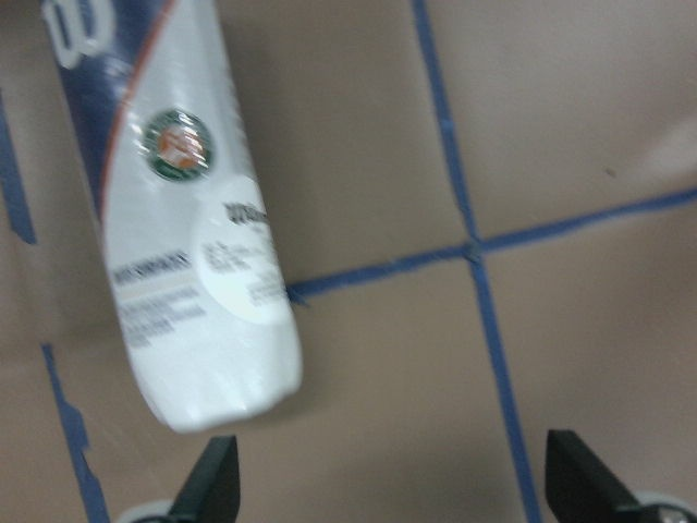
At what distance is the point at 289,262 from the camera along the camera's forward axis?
0.904 feet

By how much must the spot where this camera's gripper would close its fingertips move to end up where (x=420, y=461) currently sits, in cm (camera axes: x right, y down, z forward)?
(2.7, 5.6, 12.8)

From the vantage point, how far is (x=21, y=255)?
0.249 m

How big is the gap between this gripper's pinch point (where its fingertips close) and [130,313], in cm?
11.7

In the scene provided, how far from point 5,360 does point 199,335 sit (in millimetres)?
123

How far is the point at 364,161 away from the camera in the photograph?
0.286 m

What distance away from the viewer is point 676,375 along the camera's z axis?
1.059ft

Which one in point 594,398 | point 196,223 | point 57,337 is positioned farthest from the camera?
point 594,398

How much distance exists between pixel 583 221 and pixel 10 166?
320mm

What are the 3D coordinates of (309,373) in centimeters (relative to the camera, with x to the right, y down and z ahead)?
(-2.5, 6.3, 27.6)

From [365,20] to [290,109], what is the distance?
6.9cm

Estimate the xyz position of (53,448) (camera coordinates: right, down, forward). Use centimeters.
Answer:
(-15.0, 9.5, 25.0)

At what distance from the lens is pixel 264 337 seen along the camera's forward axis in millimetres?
202

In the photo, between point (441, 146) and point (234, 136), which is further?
point (441, 146)

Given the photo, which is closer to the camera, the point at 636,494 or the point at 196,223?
the point at 196,223

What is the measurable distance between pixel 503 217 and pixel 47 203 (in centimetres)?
24.8

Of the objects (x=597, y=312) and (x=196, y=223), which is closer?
(x=196, y=223)

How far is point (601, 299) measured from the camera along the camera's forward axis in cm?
31.3

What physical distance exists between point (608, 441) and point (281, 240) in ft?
0.773

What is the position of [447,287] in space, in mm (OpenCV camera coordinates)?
(54, 17, 293)

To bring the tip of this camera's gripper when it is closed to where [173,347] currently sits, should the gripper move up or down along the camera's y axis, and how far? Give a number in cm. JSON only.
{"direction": "up", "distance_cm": 2.5}

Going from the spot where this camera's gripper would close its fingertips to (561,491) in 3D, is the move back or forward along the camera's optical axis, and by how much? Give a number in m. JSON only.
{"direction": "back", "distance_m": 0.024}

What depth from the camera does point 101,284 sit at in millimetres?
256

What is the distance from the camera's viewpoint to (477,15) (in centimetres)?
30.1

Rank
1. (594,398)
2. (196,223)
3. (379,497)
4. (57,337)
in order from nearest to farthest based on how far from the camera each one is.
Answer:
(196,223), (57,337), (379,497), (594,398)

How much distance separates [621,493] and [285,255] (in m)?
0.198

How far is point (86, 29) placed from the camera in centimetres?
19.2
